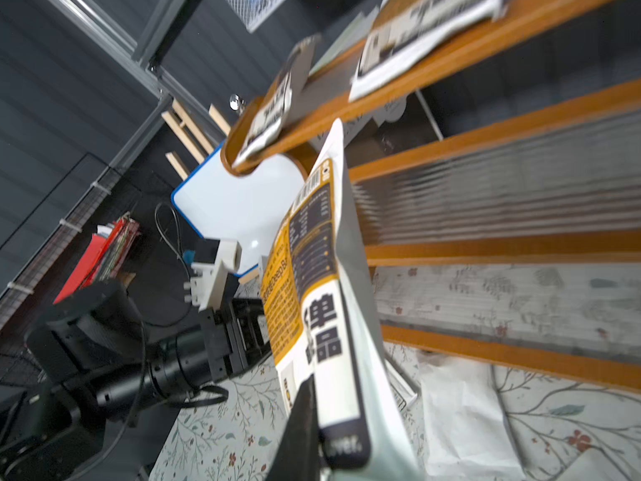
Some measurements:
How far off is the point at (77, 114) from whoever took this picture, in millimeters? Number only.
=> 599
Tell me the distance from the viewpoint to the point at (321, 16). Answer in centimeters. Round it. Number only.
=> 45
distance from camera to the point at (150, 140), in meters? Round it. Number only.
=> 0.68
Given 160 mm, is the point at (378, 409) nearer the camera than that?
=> Yes
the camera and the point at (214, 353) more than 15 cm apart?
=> Yes
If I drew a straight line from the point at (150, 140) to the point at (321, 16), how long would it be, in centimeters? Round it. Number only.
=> 48
